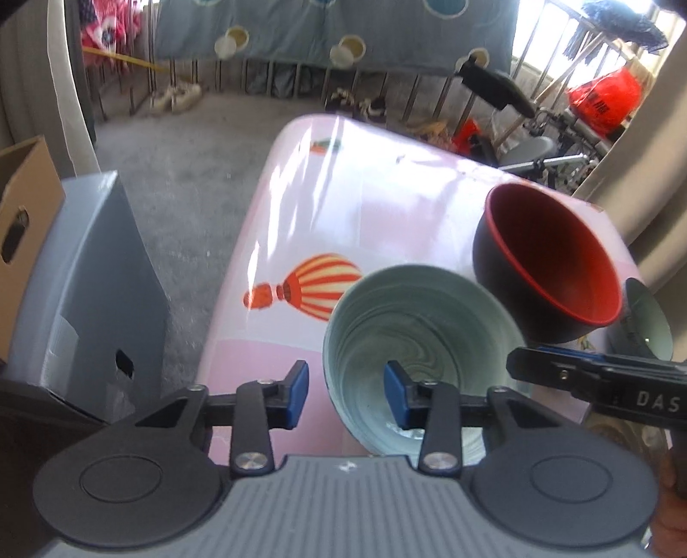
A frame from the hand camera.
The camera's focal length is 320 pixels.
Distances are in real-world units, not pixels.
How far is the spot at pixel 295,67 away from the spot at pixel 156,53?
approx. 31 inches
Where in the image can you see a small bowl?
423,343
